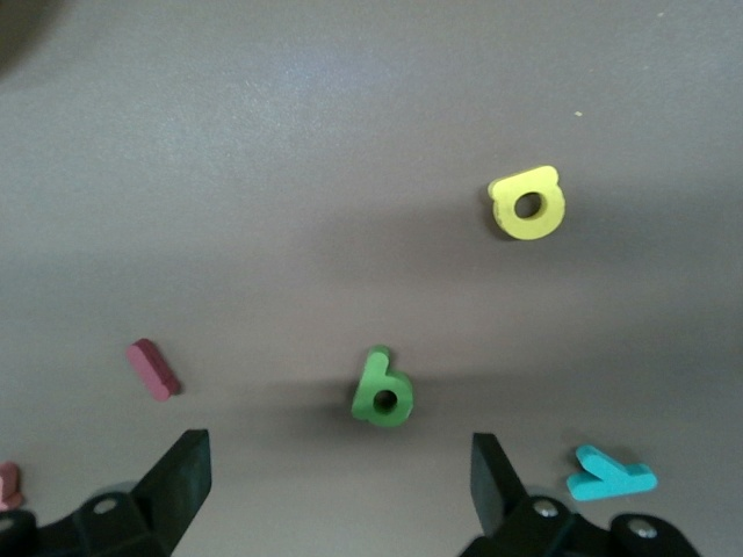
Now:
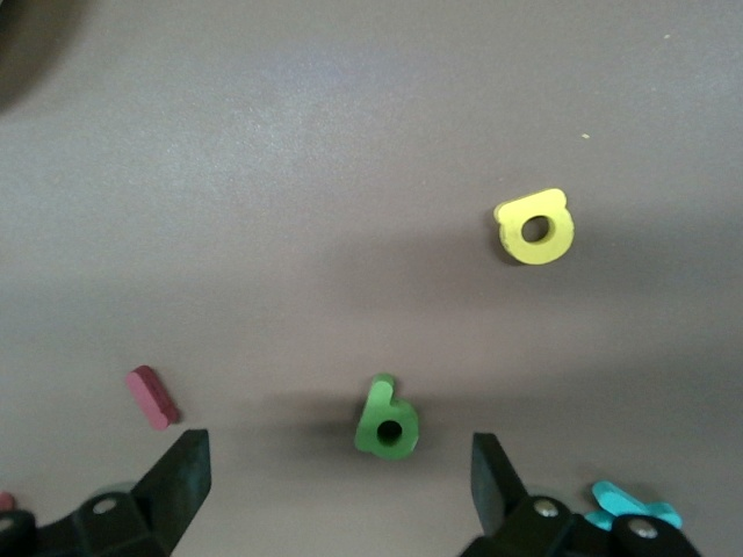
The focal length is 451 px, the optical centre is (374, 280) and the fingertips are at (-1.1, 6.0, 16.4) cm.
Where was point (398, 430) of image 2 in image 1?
[393, 398]
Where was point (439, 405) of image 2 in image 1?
[433, 375]
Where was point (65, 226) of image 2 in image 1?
[60, 201]
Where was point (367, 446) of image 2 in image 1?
[363, 414]
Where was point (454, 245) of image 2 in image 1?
[449, 220]
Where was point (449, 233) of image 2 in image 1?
[444, 209]
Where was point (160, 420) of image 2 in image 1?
[161, 392]
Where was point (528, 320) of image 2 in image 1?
[520, 294]
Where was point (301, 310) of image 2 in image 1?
[298, 284]
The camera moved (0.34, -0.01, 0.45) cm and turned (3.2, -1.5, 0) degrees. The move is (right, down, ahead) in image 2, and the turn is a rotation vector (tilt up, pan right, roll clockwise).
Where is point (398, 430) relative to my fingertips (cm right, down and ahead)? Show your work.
Same point in image 1: (393, 398)
Lens distortion: small
Without the rotation = (393, 398) rotated by (-3.2, 1.5, 0) degrees = (405, 426)
Shift in x = 405 - 398 = 7 px, too small to triangulate
Depth: about 18.8 cm
Right of the camera = (x - centre x) * depth / focal length = (398 - 374) * 18.8 / 451 = 1.0 cm
Down from the camera = (y - centre y) * depth / focal length = (430 - 280) * 18.8 / 451 = 6.3 cm
From the fingertips = (right, down, depth) - fingertips = (1.0, 6.3, 18.8) - (-1.1, 6.0, 16.4) = (2.1, 0.3, 2.4) cm
Between the fingers? no
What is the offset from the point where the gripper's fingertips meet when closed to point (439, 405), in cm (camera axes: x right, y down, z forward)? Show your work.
Same point in image 1: (433, 375)
Lens distortion: small
Without the rotation = (433, 375) rotated by (-3.2, 1.5, 0) degrees = (446, 402)
Shift in x = 446 - 439 = 7 px, too small to triangulate
Depth: about 18.5 cm
Right of the camera = (x - centre x) * depth / focal length = (439 - 374) * 18.5 / 451 = 2.7 cm
Down from the camera = (y - centre y) * depth / focal length = (405 - 280) * 18.5 / 451 = 5.1 cm
From the fingertips = (right, down, depth) - fingertips = (2.7, 5.1, 18.5) - (-1.1, 6.0, 16.4) = (3.8, -0.9, 2.1) cm
Between the fingers? no
